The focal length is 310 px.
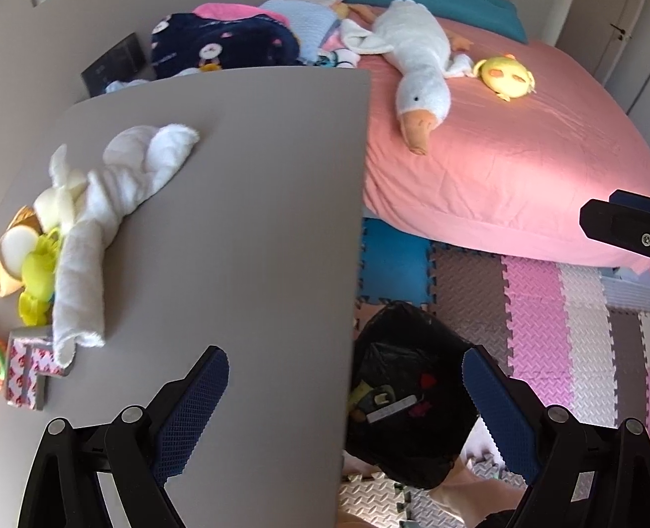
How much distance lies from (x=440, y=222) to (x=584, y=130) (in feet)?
2.366

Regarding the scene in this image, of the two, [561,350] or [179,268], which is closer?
[179,268]

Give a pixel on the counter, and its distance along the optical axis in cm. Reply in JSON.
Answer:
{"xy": [247, 206], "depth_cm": 20.8}

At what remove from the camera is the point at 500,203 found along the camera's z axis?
0.792 m

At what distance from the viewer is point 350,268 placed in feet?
0.605

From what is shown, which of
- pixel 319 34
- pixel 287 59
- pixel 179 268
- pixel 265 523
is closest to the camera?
pixel 265 523

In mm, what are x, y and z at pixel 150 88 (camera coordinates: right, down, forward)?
(-241, -237, 316)

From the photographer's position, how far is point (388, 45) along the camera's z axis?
0.763 m

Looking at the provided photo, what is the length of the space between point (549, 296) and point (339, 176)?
112.6 cm

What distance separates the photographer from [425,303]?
964 mm

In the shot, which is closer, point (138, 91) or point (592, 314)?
point (138, 91)

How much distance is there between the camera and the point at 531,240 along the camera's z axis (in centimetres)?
89.0

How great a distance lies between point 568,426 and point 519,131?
3.059 ft

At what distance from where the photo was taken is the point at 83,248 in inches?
5.84

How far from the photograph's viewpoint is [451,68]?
800mm

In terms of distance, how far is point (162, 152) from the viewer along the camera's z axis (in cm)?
21.2

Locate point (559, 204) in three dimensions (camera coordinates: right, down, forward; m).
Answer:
(0.716, -0.192, 0.730)

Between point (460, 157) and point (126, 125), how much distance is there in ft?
2.379
